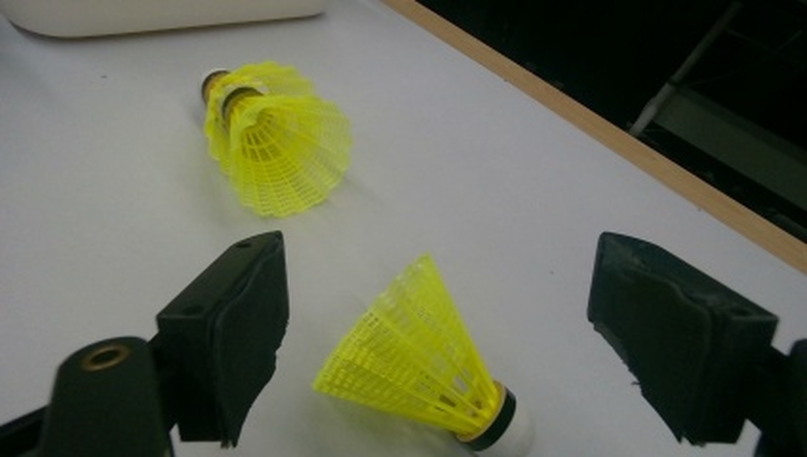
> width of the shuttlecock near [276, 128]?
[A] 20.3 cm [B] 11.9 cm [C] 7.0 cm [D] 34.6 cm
C
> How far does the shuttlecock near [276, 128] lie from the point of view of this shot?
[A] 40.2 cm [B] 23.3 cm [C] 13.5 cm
B
